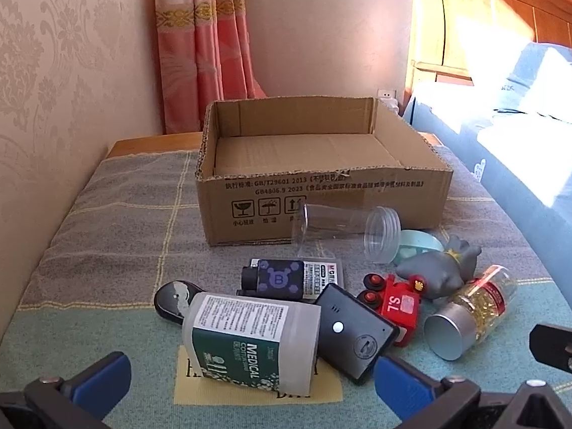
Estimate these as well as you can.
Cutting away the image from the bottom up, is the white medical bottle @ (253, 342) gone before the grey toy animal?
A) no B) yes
B

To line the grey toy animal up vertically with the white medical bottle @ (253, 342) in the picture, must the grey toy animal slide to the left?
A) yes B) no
A

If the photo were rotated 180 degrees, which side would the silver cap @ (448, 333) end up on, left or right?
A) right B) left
B

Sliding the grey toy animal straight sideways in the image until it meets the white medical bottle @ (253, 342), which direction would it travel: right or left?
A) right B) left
B

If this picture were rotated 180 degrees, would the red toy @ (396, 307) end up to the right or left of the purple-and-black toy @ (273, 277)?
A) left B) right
A

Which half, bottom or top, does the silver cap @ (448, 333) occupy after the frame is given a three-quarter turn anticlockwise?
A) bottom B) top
A

